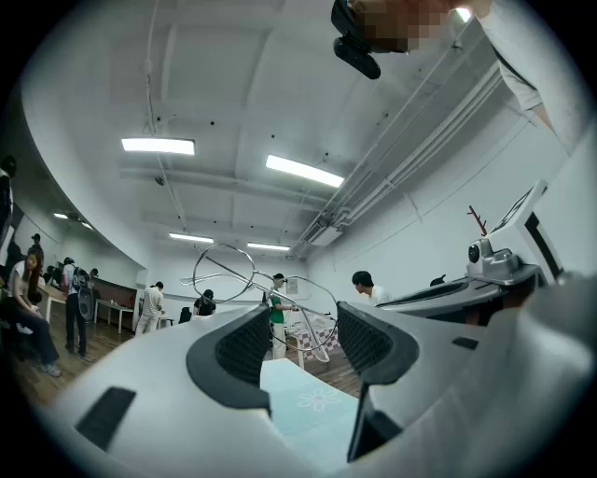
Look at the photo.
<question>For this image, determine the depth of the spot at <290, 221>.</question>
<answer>385 cm.</answer>
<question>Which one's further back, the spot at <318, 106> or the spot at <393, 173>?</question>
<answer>The spot at <393, 173>.</answer>
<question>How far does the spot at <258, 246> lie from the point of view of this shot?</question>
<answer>373 cm.</answer>
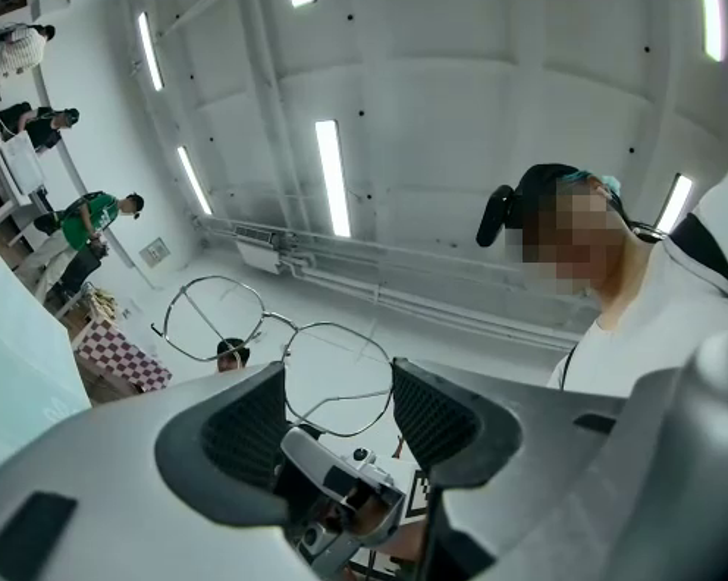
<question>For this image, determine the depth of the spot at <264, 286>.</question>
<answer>357 cm.</answer>
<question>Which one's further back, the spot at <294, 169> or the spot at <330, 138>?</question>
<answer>The spot at <294, 169>.</answer>
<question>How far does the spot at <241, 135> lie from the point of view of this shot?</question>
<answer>244 cm.</answer>
